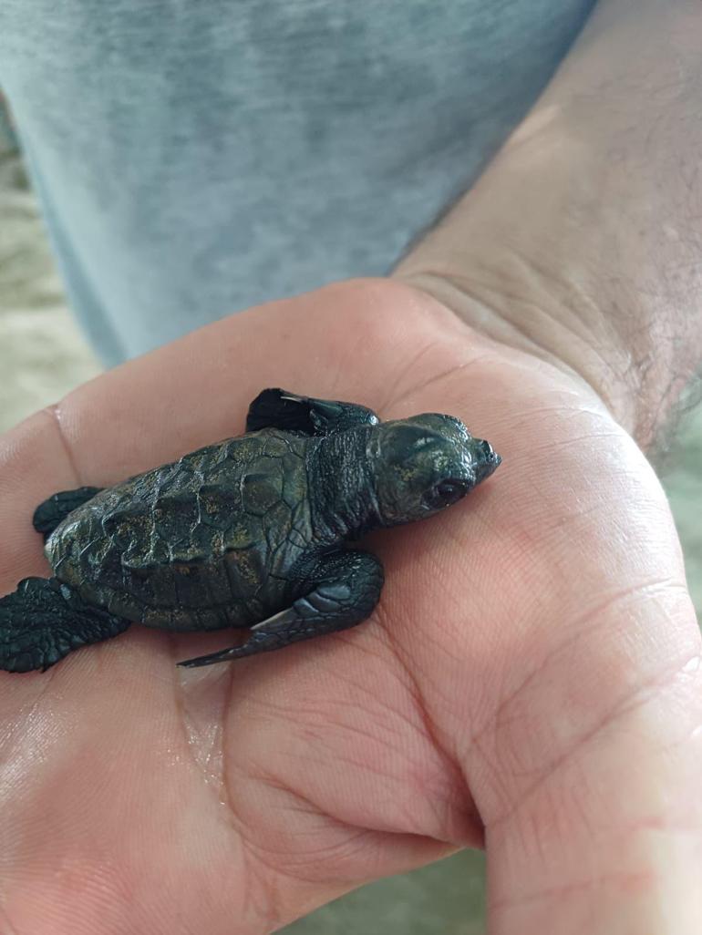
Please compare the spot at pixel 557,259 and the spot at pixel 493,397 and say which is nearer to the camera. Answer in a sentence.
The spot at pixel 493,397 is closest.
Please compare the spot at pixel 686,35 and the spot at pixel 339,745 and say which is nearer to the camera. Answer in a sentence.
The spot at pixel 339,745 is closest.
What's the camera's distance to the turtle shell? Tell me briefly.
Looks like 0.154 m.
